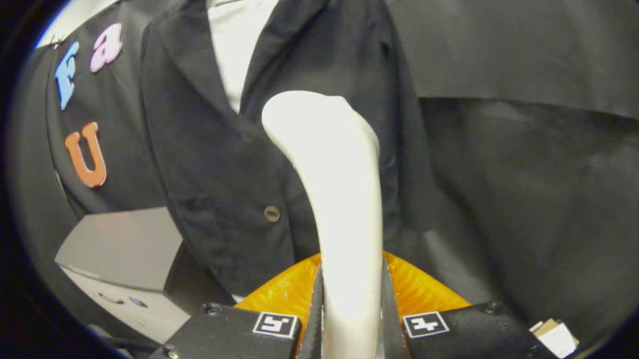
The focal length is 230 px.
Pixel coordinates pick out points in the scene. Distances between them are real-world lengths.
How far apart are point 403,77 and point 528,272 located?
0.65 m

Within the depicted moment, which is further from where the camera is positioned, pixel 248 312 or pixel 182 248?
pixel 182 248

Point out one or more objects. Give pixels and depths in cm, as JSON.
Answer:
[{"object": "white garment steamer", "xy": [336, 187], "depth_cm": 11.5}, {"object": "white mannequin torso", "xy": [242, 21], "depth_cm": 24.7}, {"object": "black jacket", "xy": [235, 137], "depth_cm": 29.9}]

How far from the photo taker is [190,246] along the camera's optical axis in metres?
0.36

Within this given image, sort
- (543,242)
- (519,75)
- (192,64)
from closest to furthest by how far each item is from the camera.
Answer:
(192,64) → (519,75) → (543,242)

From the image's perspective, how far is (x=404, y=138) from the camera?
33.6 centimetres

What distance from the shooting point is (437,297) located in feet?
0.27

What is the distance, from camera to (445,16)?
37.4cm

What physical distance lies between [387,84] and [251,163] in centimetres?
23.0

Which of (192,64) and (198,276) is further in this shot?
(198,276)

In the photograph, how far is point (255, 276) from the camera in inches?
14.98

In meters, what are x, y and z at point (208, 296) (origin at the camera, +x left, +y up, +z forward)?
(0.239, -0.275, 0.375)

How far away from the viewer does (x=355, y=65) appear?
0.901 feet

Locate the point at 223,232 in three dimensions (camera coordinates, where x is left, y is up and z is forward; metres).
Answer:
(0.157, -0.099, 0.345)

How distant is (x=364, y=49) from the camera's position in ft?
0.88

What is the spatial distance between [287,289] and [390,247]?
1.021 ft

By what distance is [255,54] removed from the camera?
0.25 meters

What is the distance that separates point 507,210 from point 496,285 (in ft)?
1.17
